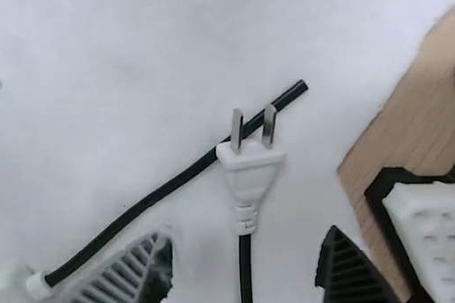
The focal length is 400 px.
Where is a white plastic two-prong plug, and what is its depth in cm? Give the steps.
Pixel: (251, 162)
Edges: (226, 174), (279, 164)
Size in pixels = sqrt((279 - 226)^2 + (174 - 164)^2) = 54 px
Real size ≈ 2.1 cm
Depth = focal length * real size / size in pixels = 400 * 2.1 / 54 = 15.6 cm
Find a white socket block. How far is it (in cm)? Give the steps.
Pixel: (436, 217)
Edges: (431, 183), (431, 297)
Size in pixels = 297 - 183 = 114 px
Real size ≈ 4.4 cm
Depth = focal length * real size / size in pixels = 400 * 4.4 / 114 = 15.4 cm
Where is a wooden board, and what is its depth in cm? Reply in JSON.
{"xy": [422, 132], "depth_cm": 15.2}
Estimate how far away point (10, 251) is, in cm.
17.7
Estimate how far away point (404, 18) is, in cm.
13.5
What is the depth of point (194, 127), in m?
0.152
